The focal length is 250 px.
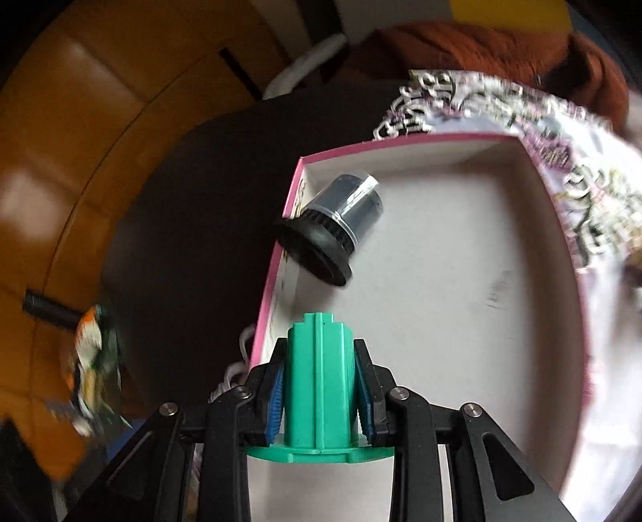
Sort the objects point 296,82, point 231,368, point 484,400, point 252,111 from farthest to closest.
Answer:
point 296,82 > point 252,111 > point 231,368 > point 484,400

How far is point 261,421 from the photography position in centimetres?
6.6

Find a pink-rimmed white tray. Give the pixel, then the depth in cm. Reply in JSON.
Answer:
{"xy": [462, 257], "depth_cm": 13.7}

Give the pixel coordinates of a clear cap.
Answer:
[337,225]

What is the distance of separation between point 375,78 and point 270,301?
23.48 inches

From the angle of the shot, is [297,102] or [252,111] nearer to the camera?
[297,102]

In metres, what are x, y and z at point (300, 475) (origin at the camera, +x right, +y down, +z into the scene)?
(-0.013, 0.128, 0.126)

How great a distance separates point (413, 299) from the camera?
142 millimetres

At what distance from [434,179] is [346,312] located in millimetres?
123

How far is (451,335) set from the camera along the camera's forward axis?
0.125m

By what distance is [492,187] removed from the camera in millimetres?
141

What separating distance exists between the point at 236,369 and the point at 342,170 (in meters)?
0.185

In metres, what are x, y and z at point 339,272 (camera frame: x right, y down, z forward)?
(0.011, -0.005, 0.136)

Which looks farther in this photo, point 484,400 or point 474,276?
point 474,276

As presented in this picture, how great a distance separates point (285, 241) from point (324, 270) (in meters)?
0.031

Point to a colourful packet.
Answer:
(92, 361)

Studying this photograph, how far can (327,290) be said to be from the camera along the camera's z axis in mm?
169

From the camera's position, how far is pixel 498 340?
0.111 meters

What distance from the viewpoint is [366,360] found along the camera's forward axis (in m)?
0.095

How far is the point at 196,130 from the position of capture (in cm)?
51.6
